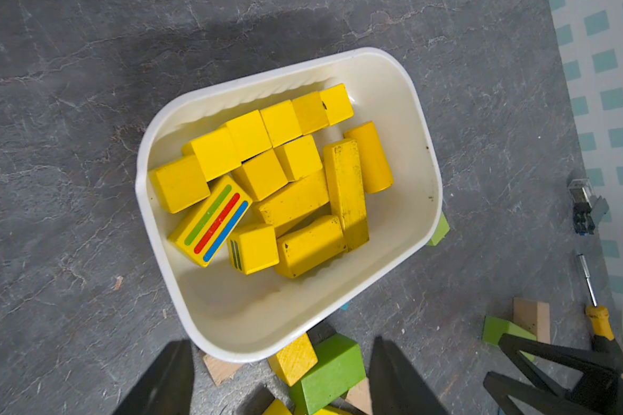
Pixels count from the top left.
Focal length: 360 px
In the gripper's forward direction, the gap from the tips to the small yellow block near column 180, row 187 measures 14.5 centimeters.
The gap from the gripper tips to the white bin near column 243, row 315 is around 18.2 centimeters.
The lateral move that lines the hand up with the small yellow block near column 180, row 187 is 6.6 centimeters left.
